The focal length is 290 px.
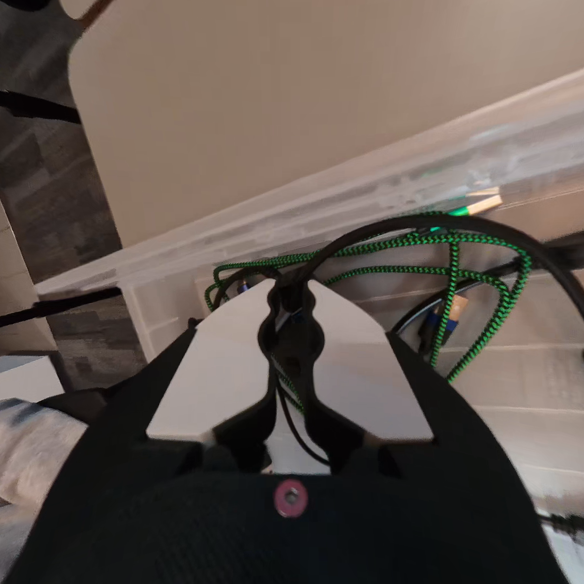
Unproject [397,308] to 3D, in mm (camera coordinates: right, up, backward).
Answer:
(62, -10, -165)

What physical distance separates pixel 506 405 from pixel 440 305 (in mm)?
66

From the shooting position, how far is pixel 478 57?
0.409 ft

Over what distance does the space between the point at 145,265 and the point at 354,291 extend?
114mm

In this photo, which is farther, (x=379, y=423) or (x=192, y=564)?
(x=379, y=423)

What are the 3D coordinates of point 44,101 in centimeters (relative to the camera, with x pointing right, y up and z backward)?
(-47.8, 36.7, -57.4)

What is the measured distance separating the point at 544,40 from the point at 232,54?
0.156 metres

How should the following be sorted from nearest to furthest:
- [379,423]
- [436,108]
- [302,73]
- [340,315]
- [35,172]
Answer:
[379,423], [340,315], [436,108], [302,73], [35,172]

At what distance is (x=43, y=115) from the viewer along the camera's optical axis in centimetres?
57.2

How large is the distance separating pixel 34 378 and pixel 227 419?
107.91 inches

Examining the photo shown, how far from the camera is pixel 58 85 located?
139.7 cm

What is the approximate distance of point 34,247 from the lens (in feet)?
6.298

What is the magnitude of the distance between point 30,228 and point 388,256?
246.7cm

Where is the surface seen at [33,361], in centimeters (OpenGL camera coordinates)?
(-183.9, -50.7, -205.4)

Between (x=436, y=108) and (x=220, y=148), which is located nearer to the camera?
(x=436, y=108)

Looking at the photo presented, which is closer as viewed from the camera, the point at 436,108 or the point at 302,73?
the point at 436,108

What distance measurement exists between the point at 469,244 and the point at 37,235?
2.437m

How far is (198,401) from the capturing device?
0.071 meters

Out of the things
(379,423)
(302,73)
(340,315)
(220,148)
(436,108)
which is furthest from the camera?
(220,148)

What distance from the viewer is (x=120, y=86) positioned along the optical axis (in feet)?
0.750

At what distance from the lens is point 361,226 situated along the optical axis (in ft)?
0.466

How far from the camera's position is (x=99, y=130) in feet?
0.823

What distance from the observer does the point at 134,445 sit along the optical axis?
0.201ft
